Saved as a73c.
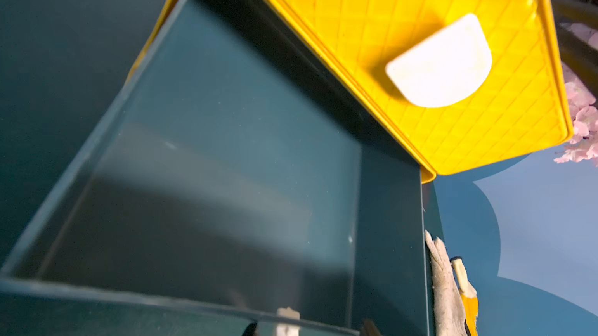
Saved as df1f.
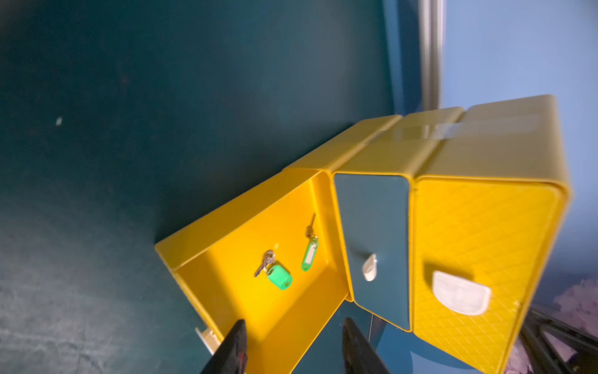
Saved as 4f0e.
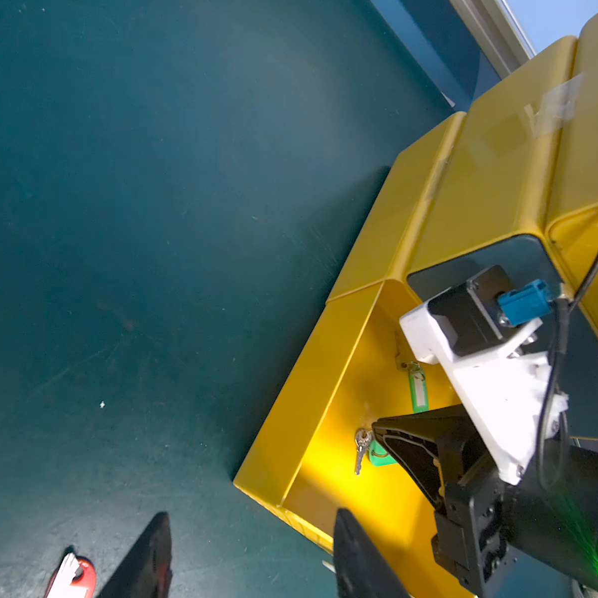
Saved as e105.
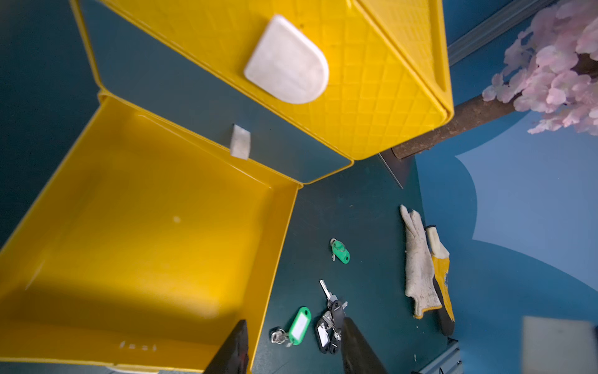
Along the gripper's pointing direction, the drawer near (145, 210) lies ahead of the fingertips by 12 cm.
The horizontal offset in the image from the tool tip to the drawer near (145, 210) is 15 cm to the left.
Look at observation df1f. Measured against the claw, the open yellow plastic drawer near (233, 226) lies left.
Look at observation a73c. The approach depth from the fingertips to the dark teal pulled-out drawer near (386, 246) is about 8 cm.
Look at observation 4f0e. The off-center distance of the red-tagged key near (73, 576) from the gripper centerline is 9 cm to the left.
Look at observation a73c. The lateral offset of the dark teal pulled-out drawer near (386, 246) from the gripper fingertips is 5 cm to the right.
